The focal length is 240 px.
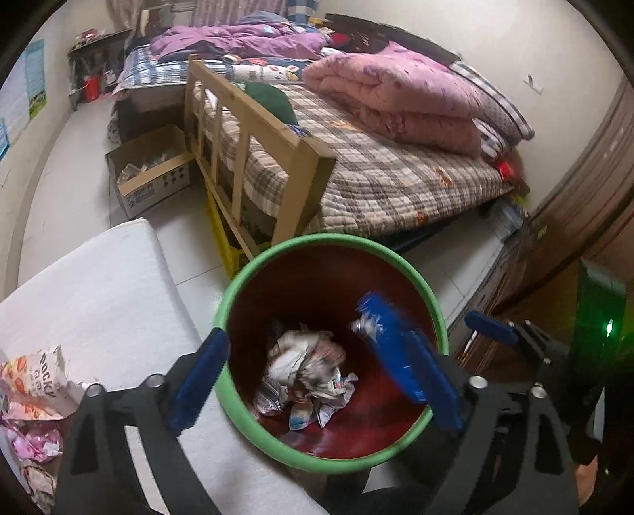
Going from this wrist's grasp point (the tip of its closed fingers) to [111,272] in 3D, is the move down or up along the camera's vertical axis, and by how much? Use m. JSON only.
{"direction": "up", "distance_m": 0.029}

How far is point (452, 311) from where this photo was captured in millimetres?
927

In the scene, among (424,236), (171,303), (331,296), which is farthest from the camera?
(424,236)

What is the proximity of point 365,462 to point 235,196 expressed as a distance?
1.777 feet

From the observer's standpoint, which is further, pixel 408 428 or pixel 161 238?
pixel 161 238

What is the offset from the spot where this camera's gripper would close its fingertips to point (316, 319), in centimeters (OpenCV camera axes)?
(-0.1, 5.5, 27.8)

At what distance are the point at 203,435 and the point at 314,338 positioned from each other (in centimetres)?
24.1

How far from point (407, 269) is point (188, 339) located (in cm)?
24.9

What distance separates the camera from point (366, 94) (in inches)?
24.66

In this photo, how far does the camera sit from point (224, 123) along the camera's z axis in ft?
1.583

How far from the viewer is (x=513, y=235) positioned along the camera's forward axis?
4.446 feet

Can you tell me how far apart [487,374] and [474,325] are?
0.845 ft

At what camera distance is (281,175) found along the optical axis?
373 mm

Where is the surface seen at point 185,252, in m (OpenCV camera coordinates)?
(-0.444, -0.049, 0.734)

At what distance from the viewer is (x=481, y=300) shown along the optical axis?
0.797m

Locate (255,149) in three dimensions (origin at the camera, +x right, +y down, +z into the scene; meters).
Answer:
(-0.119, -0.224, 0.418)

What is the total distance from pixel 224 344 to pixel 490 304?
84.3cm

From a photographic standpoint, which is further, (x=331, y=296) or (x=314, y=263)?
(x=331, y=296)

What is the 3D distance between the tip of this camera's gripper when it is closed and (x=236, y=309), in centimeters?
11.8

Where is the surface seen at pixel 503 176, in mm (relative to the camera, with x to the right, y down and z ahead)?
(1152, -558, 1105)

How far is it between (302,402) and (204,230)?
0.681 meters

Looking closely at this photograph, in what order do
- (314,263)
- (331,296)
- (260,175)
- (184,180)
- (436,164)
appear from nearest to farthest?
(314,263), (331,296), (260,175), (436,164), (184,180)

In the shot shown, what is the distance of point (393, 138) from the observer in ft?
2.269

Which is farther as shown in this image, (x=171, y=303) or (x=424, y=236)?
(x=424, y=236)

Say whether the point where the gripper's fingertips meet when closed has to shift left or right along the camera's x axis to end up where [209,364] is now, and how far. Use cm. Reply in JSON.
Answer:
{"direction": "left", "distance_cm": 4.3}

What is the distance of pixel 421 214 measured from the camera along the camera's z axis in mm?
512

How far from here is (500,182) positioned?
1.090 metres
